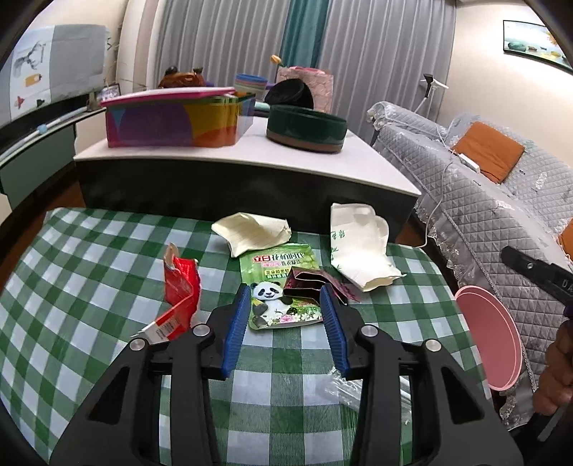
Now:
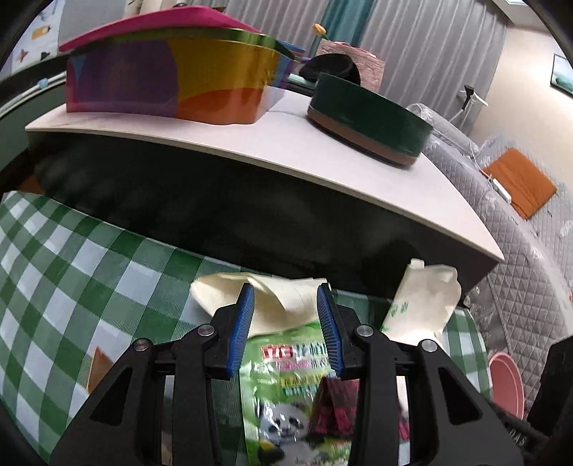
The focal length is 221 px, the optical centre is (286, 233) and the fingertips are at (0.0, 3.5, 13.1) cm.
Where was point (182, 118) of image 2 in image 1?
[194, 146]
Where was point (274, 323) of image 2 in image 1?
[260, 243]
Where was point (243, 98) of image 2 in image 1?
[227, 132]
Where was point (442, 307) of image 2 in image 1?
[375, 237]
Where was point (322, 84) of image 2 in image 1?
[273, 114]
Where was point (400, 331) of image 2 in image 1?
[346, 252]
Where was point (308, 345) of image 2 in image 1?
[280, 255]
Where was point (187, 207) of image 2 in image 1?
[204, 193]
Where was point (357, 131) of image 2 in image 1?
[299, 139]
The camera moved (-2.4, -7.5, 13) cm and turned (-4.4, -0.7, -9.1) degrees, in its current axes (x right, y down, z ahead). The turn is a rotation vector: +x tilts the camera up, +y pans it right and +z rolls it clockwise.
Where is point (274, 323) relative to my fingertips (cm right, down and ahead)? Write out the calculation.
In image 1: (260, 243)
Lens distortion: small
Without the rotation = (260, 243) rotated by (4.4, 0.7, 9.1) degrees = (263, 222)
Disparity in y = 222 - 323 = -101 px
Pixels from centre = 222 - 233 = -11 px
Depth = (focal length * move down - pixels from centre * move ahead) / disparity = (221 * (-7.5) - (-11) * 13) / (-101) = (-1657.5 - (-143)) / (-101) = -1514.5 / (-101) = 15.0 cm
Right of the camera ≈ -0.9 cm
Down from the camera ≈ 6.4 cm
From the fingertips = (right, down, depth) - fingertips = (-0.9, 6.4, 15.0) - (0.0, 3.5, 13.1) = (-0.9, 2.9, 1.9) cm
Between the fingers? no
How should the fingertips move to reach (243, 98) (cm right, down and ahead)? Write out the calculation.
In image 1: (227, 132)
Lens distortion: too large to triangulate
Depth ≈ 13.8 cm
Right of the camera ≈ -3.2 cm
Down from the camera ≈ -9.9 cm
From the fingertips = (right, down, depth) - fingertips = (-3.2, -9.9, 13.8) - (0.0, 3.5, 13.1) = (-3.2, -13.4, 0.7) cm
Between the fingers? no
